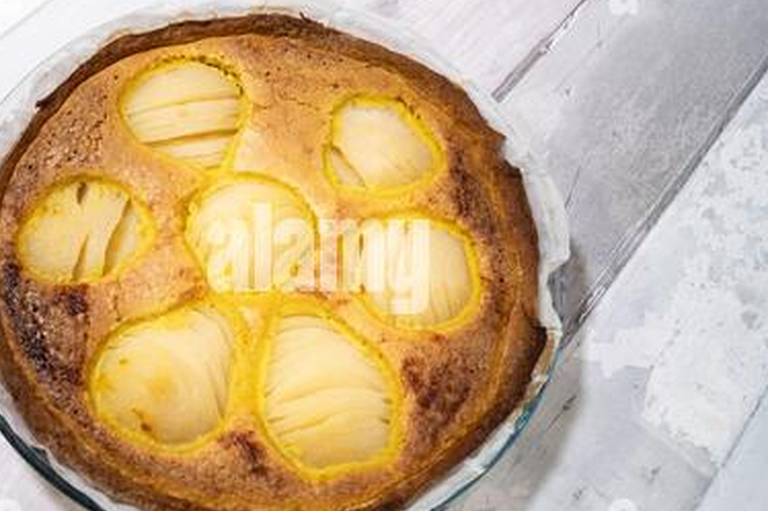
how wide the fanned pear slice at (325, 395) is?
around 5.6 centimeters
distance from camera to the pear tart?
around 70.0 centimeters
